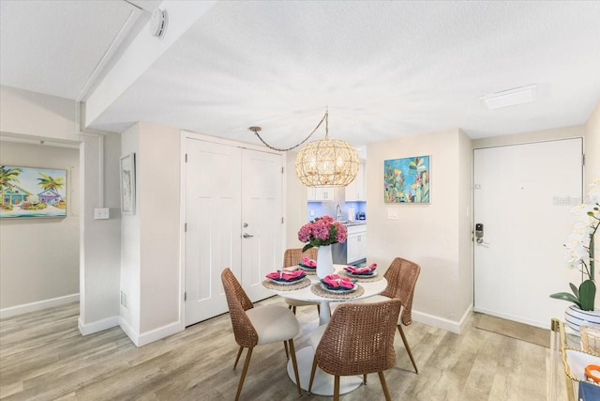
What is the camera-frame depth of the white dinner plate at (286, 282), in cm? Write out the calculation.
Edge pixels: (265, 280), (306, 278)
Actual span across the view ≈ 31.5 cm
Span in pixels = √((306 - 265)² + (280 - 278)²) = 41 px
Focal length ≈ 270 px
Distance = focal length · actual span / span in pixels = 270 · 31.5 / 41 = 207.4 cm
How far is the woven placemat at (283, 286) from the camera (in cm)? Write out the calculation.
Edge pixels: (262, 285), (311, 283)
Actual span across the view ≈ 37.4 cm
Span in pixels = √((311 - 262)² + (285 - 283)²) = 49 px
Distance = focal length · actual span / span in pixels = 270 · 37.4 / 49 = 206.1 cm
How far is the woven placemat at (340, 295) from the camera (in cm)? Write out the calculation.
Edge pixels: (311, 289), (364, 293)
Actual span across the view ≈ 37.4 cm
Span in pixels = √((364 - 311)² + (293 - 289)²) = 53 px
Distance = focal length · actual span / span in pixels = 270 · 37.4 / 53 = 190.5 cm
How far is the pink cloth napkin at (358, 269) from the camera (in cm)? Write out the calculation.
Edge pixels: (344, 270), (377, 266)
Actual span across the view ≈ 28.6 cm
Span in pixels = √((377 - 344)² + (270 - 266)²) = 33 px
Distance = focal length · actual span / span in pixels = 270 · 28.6 / 33 = 234.0 cm
